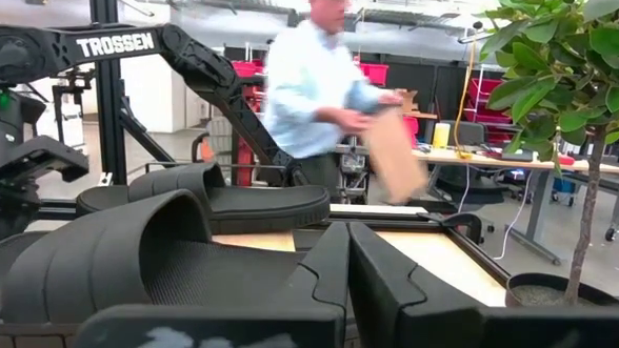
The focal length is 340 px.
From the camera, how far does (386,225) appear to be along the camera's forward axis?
0.767m

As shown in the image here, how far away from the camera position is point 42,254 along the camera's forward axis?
0.171 meters

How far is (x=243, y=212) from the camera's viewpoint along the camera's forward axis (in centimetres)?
33.6

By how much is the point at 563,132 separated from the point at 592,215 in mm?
107

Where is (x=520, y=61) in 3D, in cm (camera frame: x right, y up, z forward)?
(18.7, 10.0, 29.8)

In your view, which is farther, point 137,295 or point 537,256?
point 537,256

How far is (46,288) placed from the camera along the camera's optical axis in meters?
0.162

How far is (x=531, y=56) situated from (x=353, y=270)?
11.68 inches

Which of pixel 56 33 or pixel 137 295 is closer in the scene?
pixel 137 295

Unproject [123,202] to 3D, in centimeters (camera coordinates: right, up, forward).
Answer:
(-18.3, -2.8, 33.4)

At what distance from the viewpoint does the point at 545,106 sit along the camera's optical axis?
297 mm

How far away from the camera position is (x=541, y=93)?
11.49 inches

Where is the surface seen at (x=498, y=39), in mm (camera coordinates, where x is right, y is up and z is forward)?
(172, 123, 307)

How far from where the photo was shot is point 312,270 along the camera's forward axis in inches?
2.76

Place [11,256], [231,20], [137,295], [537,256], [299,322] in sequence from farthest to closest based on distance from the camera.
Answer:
1. [231,20]
2. [537,256]
3. [11,256]
4. [137,295]
5. [299,322]

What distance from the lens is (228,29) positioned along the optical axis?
175.53 inches

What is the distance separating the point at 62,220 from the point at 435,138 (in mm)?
2354

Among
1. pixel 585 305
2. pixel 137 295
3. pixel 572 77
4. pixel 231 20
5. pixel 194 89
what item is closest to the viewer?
pixel 137 295

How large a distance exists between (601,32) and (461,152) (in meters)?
2.342

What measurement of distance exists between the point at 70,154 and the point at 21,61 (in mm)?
124

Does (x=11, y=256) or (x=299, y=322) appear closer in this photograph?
(x=299, y=322)

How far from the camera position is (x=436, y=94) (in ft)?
13.785

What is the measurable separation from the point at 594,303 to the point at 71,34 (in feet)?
2.198
